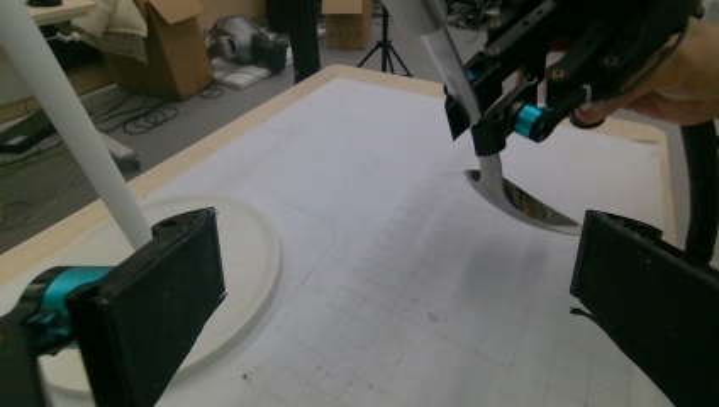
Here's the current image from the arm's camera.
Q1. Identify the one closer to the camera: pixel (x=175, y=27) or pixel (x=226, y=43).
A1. Pixel (x=175, y=27).

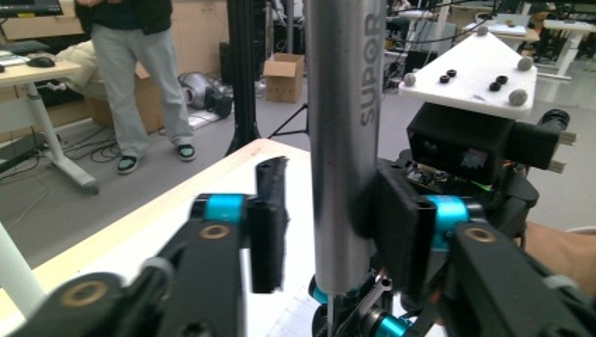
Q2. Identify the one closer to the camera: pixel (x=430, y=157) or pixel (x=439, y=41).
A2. Pixel (x=430, y=157).

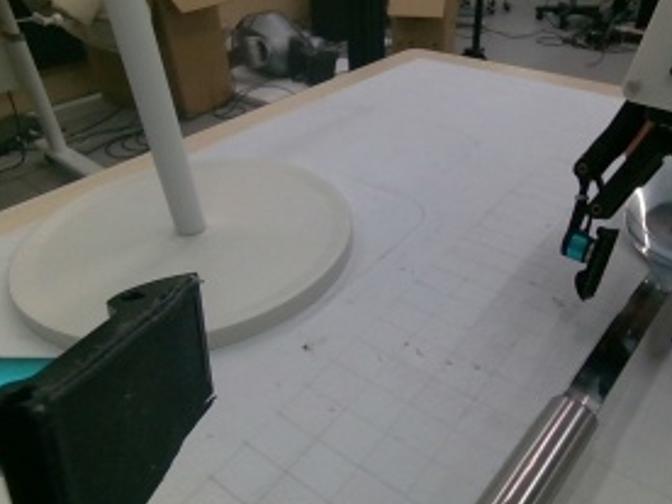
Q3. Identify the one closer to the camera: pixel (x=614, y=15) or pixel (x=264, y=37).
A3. Pixel (x=264, y=37).

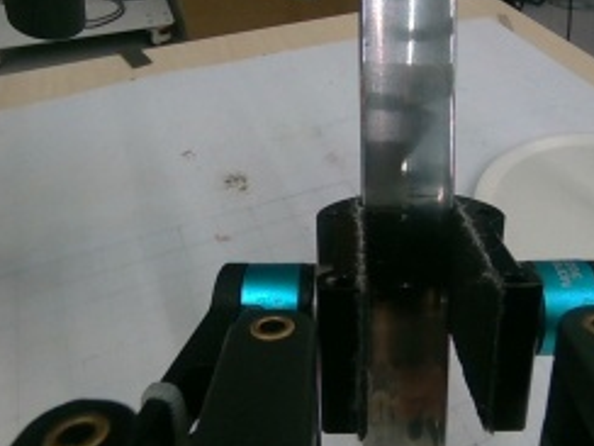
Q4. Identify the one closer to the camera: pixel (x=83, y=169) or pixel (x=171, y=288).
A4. Pixel (x=171, y=288).

